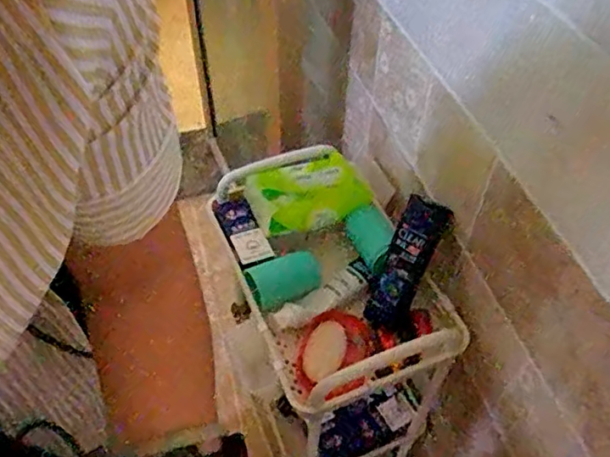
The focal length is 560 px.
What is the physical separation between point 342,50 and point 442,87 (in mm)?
317

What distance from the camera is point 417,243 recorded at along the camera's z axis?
0.714 meters

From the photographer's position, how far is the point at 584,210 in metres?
0.489

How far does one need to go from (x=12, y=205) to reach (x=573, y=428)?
1.766 ft

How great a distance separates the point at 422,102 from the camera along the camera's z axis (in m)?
0.724

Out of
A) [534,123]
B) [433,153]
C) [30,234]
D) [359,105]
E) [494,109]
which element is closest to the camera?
[30,234]

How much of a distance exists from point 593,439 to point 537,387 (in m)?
0.081

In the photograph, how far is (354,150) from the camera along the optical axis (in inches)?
39.49

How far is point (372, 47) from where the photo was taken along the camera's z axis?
0.830 m

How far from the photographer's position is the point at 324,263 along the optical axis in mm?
777

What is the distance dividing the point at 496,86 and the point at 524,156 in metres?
0.074

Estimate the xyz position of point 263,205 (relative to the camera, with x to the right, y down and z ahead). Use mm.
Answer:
(-60, -33, 805)

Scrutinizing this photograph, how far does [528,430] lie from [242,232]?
0.442m

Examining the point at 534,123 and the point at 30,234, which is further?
the point at 534,123

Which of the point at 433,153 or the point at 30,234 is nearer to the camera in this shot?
the point at 30,234

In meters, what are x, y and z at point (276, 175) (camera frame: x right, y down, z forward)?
(-0.042, -0.076, 0.810)

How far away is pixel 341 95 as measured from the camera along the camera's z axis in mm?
994

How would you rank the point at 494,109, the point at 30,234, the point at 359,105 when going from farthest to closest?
the point at 359,105 → the point at 494,109 → the point at 30,234

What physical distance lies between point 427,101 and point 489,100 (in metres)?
0.147

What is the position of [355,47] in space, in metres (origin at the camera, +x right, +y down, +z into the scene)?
(0.080, -0.285, 0.888)

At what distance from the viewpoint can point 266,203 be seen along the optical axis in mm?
805

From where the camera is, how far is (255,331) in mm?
717

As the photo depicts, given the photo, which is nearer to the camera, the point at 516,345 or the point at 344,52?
the point at 516,345
